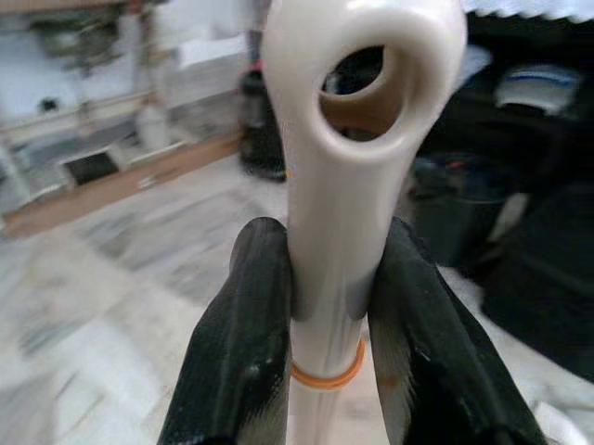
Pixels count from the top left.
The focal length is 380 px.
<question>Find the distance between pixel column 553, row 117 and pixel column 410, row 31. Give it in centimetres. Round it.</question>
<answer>107 centimetres</answer>
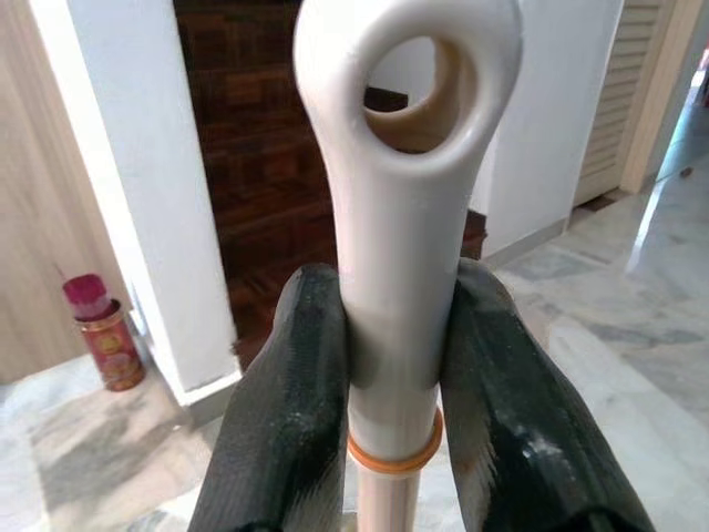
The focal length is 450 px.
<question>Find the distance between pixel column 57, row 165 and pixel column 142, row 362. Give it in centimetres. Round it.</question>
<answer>52 centimetres</answer>
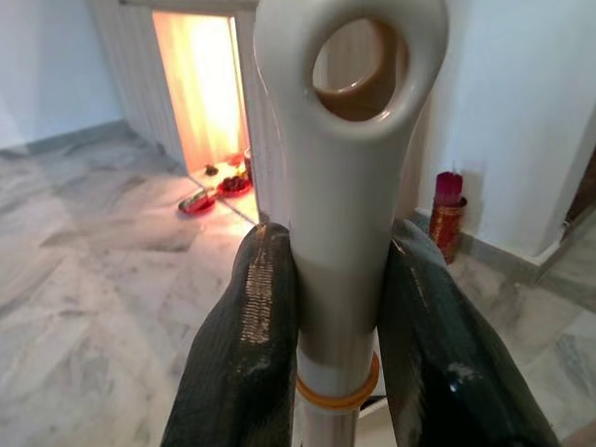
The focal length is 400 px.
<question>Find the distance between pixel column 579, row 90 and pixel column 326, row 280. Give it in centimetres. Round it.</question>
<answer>111 centimetres</answer>
